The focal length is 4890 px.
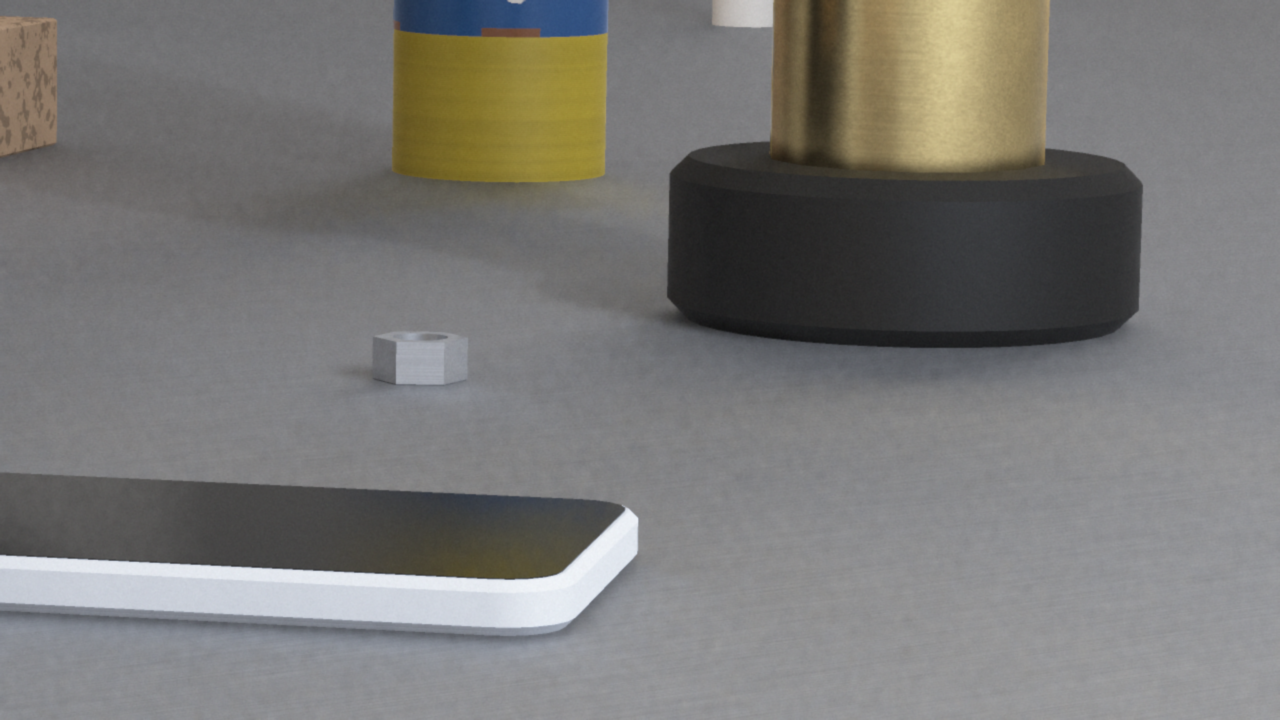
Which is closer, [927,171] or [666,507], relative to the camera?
[666,507]

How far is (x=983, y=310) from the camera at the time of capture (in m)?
1.013

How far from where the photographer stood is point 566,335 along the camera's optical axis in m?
1.025

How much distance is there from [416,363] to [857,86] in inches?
5.35

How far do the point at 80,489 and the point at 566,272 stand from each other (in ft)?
1.258

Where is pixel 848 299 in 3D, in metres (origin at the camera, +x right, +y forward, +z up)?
(0.043, 1.013, 0.013)

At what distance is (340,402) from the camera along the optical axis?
921 millimetres

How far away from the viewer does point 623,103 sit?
162.2 centimetres

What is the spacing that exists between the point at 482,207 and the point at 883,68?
0.270 meters

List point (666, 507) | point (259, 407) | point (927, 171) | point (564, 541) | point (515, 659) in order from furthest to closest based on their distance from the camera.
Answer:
point (927, 171) > point (259, 407) > point (666, 507) > point (564, 541) > point (515, 659)

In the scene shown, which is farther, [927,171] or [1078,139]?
[1078,139]

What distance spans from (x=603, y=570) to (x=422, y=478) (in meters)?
0.114

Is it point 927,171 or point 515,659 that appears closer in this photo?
point 515,659

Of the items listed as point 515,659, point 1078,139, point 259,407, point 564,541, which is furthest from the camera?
point 1078,139

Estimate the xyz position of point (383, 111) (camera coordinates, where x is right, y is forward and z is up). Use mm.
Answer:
(-83, 1572, 80)

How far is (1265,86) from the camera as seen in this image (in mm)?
1753

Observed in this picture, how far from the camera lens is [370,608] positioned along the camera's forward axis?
69.5cm

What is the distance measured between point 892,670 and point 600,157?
70.3 centimetres

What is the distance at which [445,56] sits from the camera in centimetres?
134.7

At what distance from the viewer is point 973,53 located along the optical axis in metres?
1.028

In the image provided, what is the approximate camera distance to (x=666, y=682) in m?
0.663

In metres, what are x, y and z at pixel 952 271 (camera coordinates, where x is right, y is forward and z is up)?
(0.065, 1.011, 0.018)

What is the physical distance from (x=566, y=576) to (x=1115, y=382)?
0.291m
